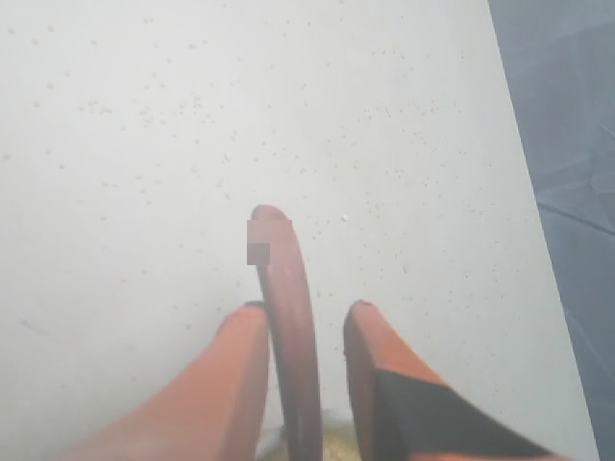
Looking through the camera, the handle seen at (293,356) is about 0.123 meters away.
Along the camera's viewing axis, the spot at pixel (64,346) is 0.144 meters out.
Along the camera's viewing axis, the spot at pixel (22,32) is 0.143 meters out.
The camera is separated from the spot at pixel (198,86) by 0.181 meters.
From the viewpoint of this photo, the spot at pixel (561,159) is 0.477 meters away.
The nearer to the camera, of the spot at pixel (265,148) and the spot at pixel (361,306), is the spot at pixel (361,306).
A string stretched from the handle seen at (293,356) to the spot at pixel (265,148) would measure 0.102 meters.
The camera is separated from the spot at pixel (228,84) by 0.190 meters.
